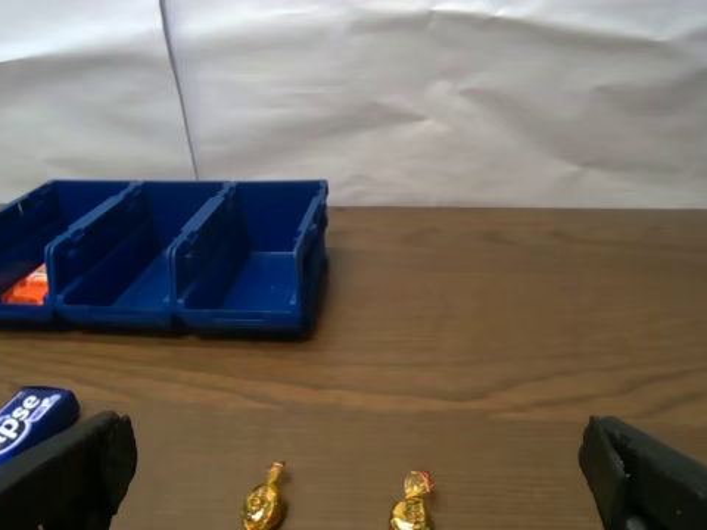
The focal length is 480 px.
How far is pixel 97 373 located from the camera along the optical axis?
0.365m

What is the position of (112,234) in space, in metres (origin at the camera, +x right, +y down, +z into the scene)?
(-0.218, -0.027, 0.440)

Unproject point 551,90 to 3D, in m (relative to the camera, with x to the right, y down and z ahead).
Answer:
(0.214, -0.188, 0.515)

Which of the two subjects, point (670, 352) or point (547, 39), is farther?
point (547, 39)

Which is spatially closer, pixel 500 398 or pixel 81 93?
pixel 500 398

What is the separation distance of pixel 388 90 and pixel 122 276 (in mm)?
335

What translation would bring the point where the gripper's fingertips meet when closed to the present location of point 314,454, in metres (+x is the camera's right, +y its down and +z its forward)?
(-0.026, 0.085, 0.195)

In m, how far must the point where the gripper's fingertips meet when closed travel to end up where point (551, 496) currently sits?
0.218

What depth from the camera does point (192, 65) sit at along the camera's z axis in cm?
54.6

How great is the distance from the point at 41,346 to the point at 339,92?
1.254 ft

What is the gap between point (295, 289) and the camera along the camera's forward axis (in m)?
0.362

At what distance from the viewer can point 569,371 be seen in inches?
13.60

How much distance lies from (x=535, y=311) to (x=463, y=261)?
0.325 ft

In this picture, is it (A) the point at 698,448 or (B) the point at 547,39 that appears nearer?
(A) the point at 698,448

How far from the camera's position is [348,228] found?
0.562 metres

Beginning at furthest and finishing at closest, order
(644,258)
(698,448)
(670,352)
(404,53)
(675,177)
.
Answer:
(675,177) > (404,53) > (644,258) > (670,352) > (698,448)

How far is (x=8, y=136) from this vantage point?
2.043 ft

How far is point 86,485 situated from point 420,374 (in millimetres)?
290

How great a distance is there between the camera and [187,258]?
378 mm

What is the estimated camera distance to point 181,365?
36.9cm

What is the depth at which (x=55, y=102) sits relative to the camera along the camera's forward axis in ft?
1.931

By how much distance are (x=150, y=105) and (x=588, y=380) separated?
54.0cm

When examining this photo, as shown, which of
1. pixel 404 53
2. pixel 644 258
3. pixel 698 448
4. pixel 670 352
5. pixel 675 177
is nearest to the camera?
pixel 698 448

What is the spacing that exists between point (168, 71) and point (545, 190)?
457 millimetres

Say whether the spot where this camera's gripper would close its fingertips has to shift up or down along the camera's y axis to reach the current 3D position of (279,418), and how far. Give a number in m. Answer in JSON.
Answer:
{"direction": "down", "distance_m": 0.071}

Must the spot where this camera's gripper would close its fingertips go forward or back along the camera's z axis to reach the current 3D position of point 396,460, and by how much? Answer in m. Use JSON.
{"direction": "forward", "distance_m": 0.188}

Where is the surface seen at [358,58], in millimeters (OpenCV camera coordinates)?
(6, -223, 521)
